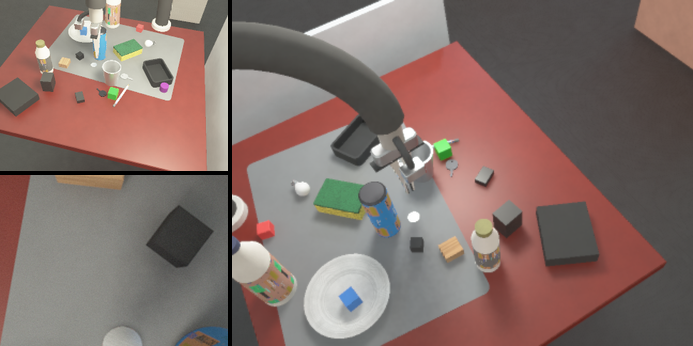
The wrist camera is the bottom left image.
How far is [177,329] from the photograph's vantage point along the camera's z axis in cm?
18.6

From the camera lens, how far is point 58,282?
0.183 m

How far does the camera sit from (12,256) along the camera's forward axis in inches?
7.21

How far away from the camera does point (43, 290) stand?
7.18 inches

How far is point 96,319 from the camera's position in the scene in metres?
0.183

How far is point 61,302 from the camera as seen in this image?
183mm

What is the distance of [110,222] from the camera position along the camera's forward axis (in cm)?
18.8

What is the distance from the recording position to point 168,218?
0.549 feet

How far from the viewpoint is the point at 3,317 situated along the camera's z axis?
180 millimetres
